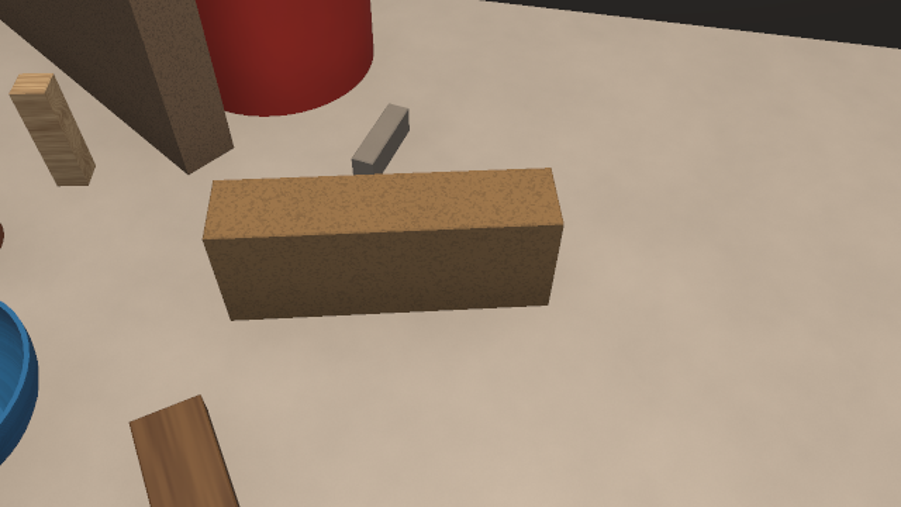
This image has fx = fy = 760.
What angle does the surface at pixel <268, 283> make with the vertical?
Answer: Approx. 0 degrees
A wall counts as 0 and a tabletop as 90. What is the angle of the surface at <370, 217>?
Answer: Approx. 90 degrees
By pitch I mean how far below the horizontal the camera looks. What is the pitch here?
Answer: Approx. 50 degrees
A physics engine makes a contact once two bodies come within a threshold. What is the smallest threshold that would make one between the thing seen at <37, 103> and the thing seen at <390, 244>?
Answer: Approx. 11.7 centimetres
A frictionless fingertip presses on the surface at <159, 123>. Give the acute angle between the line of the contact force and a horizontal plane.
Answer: Approx. 0 degrees
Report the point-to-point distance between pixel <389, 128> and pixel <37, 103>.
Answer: Approx. 19.5 centimetres
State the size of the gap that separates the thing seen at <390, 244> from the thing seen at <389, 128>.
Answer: Approx. 5.6 centimetres
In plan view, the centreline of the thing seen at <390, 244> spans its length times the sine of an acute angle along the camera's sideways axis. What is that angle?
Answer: Approx. 85 degrees
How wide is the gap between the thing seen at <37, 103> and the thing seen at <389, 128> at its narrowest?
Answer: Approx. 16.0 centimetres
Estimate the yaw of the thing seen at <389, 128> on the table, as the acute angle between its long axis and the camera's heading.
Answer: Approx. 19 degrees
